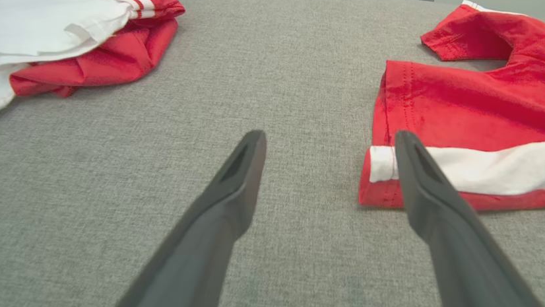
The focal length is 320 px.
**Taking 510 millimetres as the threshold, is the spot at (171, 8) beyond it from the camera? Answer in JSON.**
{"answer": false}

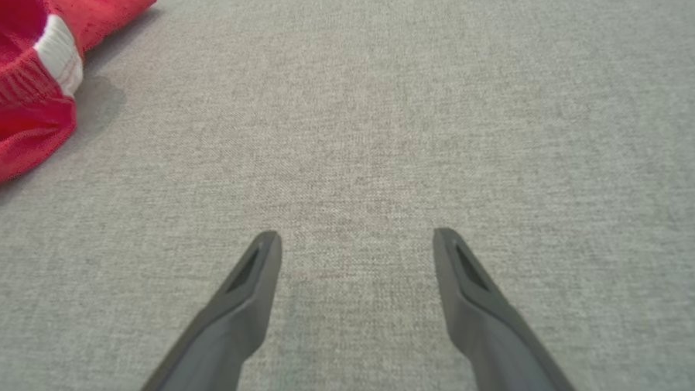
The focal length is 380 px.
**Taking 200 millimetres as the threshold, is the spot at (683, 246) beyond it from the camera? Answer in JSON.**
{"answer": false}

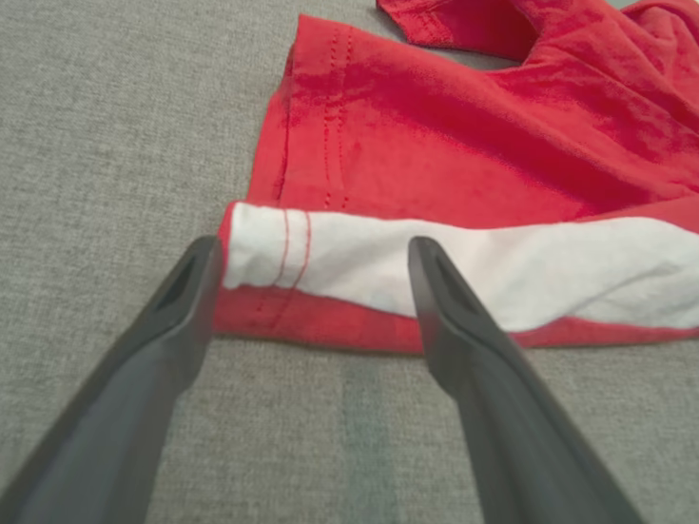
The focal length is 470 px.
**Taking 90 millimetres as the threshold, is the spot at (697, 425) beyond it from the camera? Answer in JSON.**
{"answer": true}

